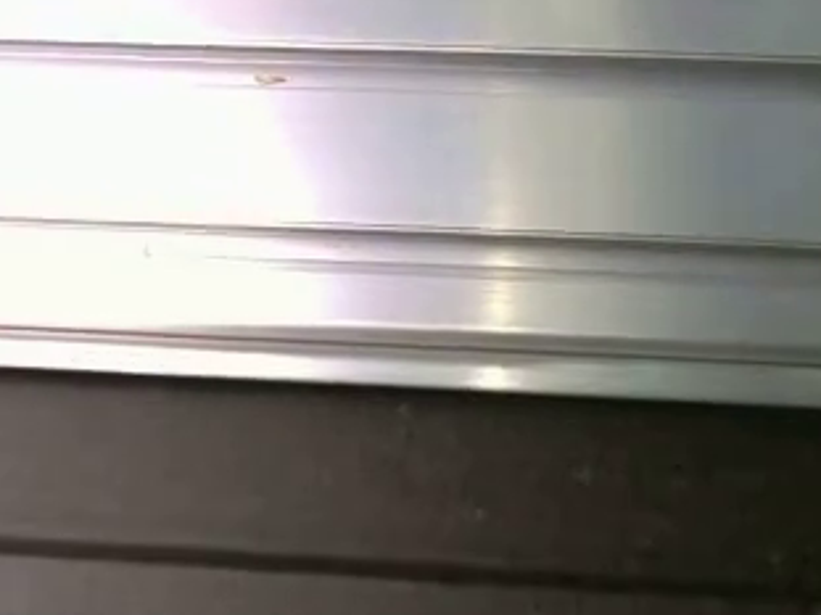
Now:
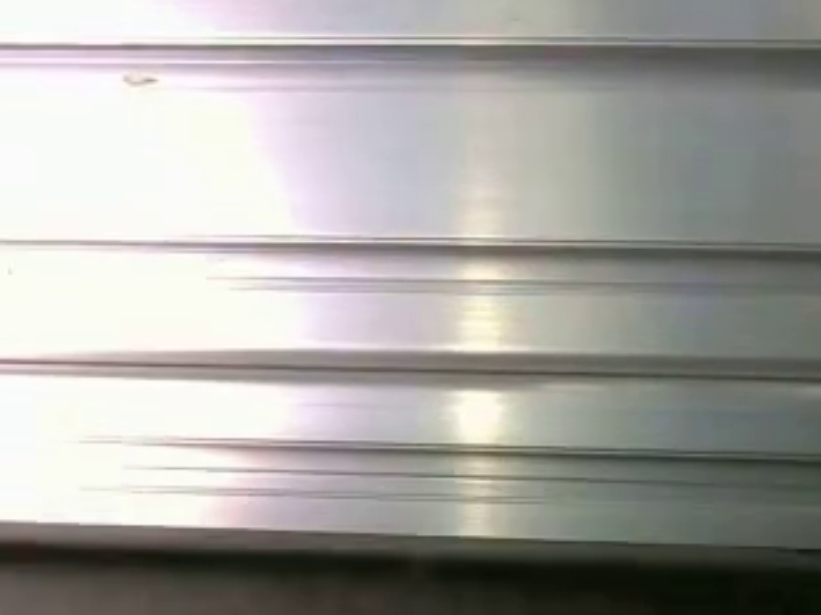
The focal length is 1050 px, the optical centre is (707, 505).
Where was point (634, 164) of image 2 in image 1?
[687, 172]
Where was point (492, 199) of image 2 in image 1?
[553, 202]
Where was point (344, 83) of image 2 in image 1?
[417, 92]
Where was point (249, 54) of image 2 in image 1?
[329, 63]
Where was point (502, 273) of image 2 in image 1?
[561, 271]
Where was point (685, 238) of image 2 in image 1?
[732, 241]
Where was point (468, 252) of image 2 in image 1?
[530, 251]
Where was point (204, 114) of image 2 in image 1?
[286, 119]
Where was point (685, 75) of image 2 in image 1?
[735, 89]
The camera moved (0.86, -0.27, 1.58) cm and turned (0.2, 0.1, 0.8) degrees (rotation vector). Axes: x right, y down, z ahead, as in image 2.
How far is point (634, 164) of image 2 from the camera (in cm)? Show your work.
Match in image 1: (687, 172)
Lens distortion: small
With the camera's turn undone = (687, 172) rotated by (-0.2, -0.1, -0.8) degrees = (681, 176)
Parallax in x = 681 - 634 = 47 px
Pixels from centre = 681 - 707 = -26 px
Depth = (focal length · move right - pixels from centre · move ahead) / parallax = (1050 · 0.86 - (-26) · 1.58) / 47 = (903 - (-41.08)) / 47 = 944.08 / 47 = 20.1 cm
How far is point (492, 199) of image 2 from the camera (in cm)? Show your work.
Match in image 1: (553, 202)
Lens distortion: small
With the camera's turn undone = (553, 202) rotated by (-0.2, -0.1, -0.8) degrees = (547, 208)
Parallax in x = 547 - 492 = 55 px
Pixels from centre = 547 - 707 = -160 px
Depth = (focal length · move right - pixels from centre · move ahead) / parallax = (1050 · 0.86 - (-160) · 1.58) / 55 = (903 - (-252.8)) / 55 = 1155.8 / 55 = 21.0 cm
